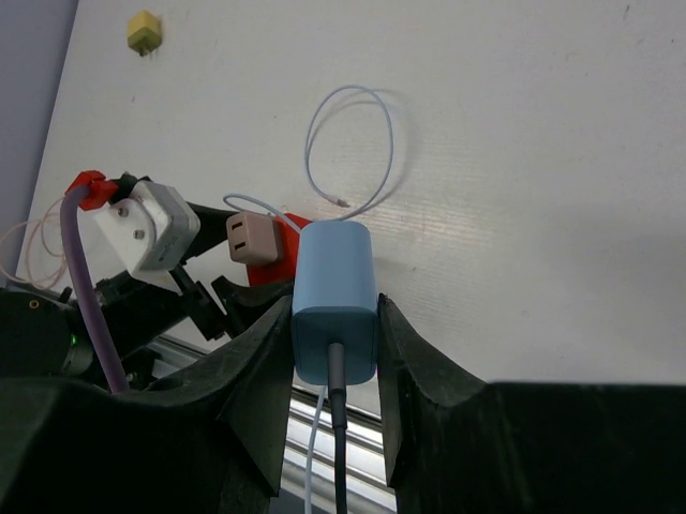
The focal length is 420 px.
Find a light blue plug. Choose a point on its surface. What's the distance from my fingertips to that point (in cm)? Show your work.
Where the fingertips would meet: pixel (336, 307), depth ~ 14.9 cm
Light blue plug: pixel (334, 293), depth ~ 12.7 cm
Forward = object depth - fingertip depth = 12.7 - 14.9 = -2.2 cm
Right of the fingertips ~ 0.0 cm
Down from the fingertips ~ -0.7 cm
Straight-line distance = sqrt(forward**2 + right**2 + down**2) = sqrt((-2.2)**2 + 0.0**2 + (-0.7)**2) = 2.3 cm
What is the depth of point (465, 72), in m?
0.39
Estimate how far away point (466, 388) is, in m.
0.07
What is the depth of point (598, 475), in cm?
3.0
